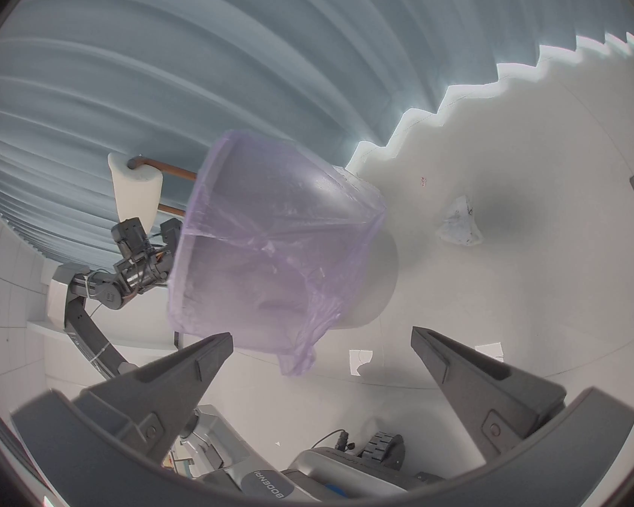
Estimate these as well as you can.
depth of pixel (207, 140) (cm): 53.8
depth of pixel (246, 115) (cm): 46.3
depth of pixel (500, 209) (cm): 34.4
depth of pixel (226, 373) (cm): 118.8
depth of pixel (183, 125) (cm): 47.1
depth of pixel (304, 119) (cm): 54.3
estimated depth of pixel (352, 97) (cm): 44.4
